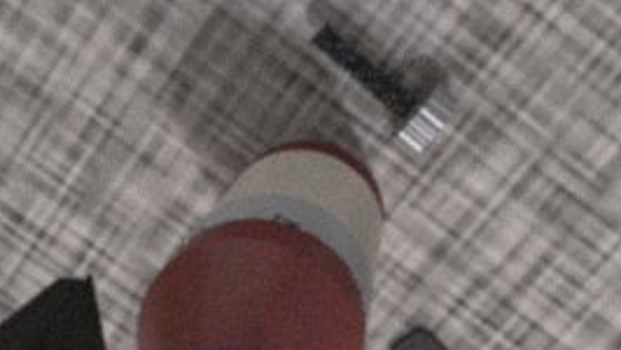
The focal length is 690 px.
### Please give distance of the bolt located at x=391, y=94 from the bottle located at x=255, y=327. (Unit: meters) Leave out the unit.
0.111

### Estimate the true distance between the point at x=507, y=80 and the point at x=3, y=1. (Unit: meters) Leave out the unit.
0.202

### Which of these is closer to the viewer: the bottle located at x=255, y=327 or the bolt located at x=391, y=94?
bottle

